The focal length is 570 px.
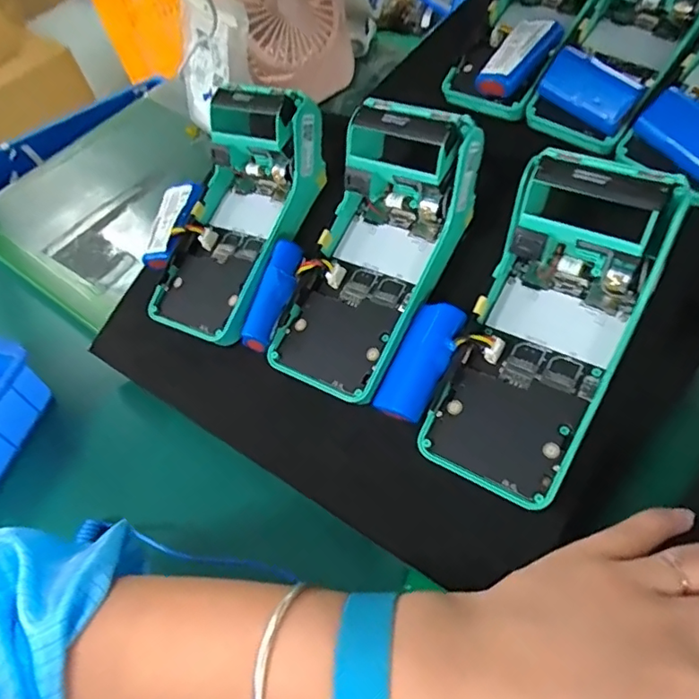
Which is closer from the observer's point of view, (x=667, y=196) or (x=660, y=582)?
(x=660, y=582)

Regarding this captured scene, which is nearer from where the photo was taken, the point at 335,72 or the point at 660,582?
the point at 660,582

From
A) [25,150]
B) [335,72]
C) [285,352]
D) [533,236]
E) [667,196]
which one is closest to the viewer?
[667,196]

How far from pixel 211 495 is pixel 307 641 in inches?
5.97

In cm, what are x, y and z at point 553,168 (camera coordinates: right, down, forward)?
(10.0, -8.8, 27.7)

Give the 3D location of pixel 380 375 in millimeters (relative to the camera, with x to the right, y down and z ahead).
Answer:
(18, 15, 322)

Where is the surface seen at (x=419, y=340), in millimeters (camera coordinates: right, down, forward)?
(39, -5, 311)

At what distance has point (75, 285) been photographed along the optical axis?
470 millimetres

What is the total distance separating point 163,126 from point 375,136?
16.19 inches

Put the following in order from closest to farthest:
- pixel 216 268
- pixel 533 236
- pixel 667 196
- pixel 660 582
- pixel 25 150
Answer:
pixel 660 582, pixel 667 196, pixel 533 236, pixel 216 268, pixel 25 150

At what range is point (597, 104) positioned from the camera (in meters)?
0.396

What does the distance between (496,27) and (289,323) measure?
31.3 centimetres

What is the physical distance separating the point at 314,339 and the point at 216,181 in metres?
0.146

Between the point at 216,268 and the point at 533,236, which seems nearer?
the point at 533,236

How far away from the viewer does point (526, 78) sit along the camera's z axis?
1.406ft

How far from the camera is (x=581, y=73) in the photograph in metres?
0.398

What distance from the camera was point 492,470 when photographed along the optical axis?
28.7 centimetres

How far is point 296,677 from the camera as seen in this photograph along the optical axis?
216 millimetres

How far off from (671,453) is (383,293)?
192mm

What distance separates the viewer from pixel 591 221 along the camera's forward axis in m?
0.352

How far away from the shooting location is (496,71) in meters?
0.421

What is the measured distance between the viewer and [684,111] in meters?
0.376

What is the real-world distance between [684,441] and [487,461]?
5.26 inches
